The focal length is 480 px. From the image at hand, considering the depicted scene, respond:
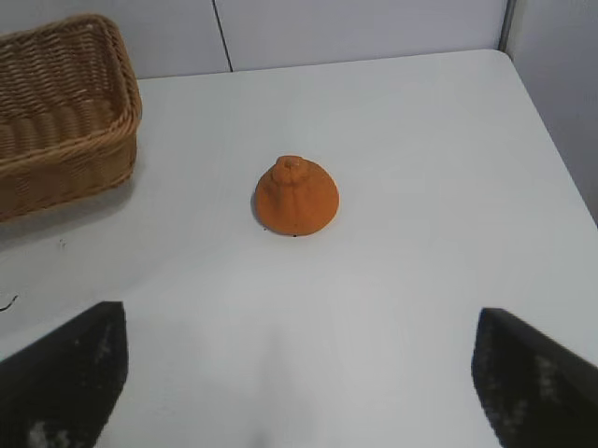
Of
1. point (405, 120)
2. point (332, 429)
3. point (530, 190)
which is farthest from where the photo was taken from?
point (405, 120)

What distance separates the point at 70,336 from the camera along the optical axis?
0.317 feet

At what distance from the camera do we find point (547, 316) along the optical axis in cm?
42.8

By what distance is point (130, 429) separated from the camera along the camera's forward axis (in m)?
0.390

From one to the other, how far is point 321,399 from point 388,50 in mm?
537

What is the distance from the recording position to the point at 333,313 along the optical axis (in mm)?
450

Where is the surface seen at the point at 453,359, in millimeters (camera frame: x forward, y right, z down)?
(409, 128, 124)

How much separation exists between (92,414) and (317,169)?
1.426 feet

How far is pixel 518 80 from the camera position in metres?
0.685

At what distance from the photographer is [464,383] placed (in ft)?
1.293

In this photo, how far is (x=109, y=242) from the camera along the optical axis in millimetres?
535

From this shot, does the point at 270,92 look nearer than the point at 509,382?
No

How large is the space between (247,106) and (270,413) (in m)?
0.446

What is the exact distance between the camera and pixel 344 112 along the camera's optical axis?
66.9 centimetres

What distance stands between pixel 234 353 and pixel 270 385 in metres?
0.047

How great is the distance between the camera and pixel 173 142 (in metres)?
0.653

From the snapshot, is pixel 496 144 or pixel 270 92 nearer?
pixel 496 144

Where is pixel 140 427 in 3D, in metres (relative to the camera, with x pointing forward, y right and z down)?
(0.391, -0.130, 0.173)

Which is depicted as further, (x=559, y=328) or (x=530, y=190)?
(x=530, y=190)

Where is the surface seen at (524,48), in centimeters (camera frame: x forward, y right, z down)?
(69.9, 32.1, -24.0)

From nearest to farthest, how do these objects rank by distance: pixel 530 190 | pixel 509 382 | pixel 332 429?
pixel 509 382, pixel 332 429, pixel 530 190

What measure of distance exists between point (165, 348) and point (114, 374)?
0.345 metres

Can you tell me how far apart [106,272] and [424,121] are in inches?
17.02
